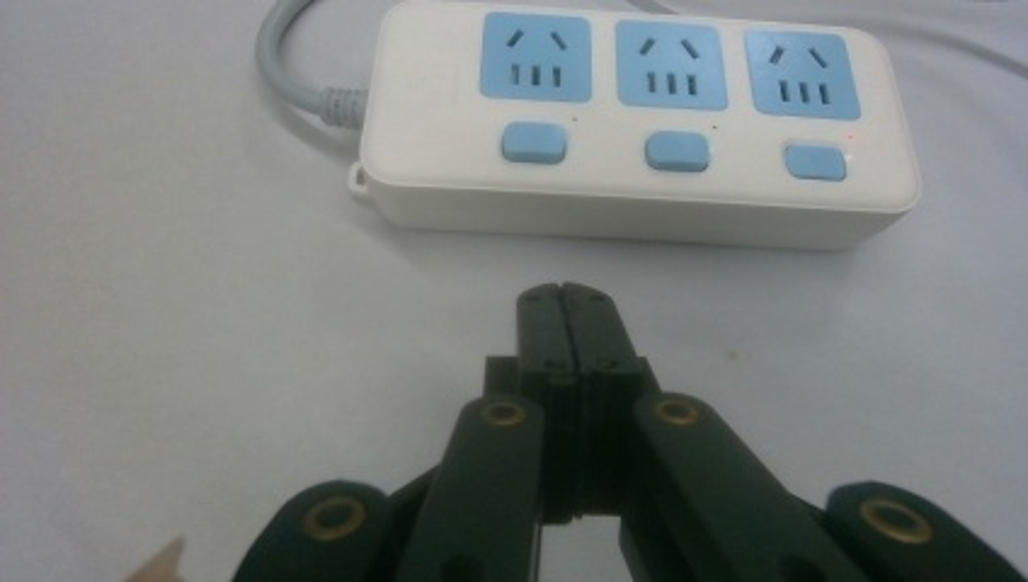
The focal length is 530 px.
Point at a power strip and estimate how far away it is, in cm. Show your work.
Position in the image: (631, 115)
Edges: (363, 111), (910, 139)
Size in pixels = √((910 - 363)² + (139 - 111)²) = 548 px
Actual size ≈ 16.5 cm
Depth = focal length × actual size / size in pixels = 530 × 16.5 / 548 = 16.0 cm
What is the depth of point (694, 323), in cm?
16.7
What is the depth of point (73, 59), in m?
0.19
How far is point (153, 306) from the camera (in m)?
0.16
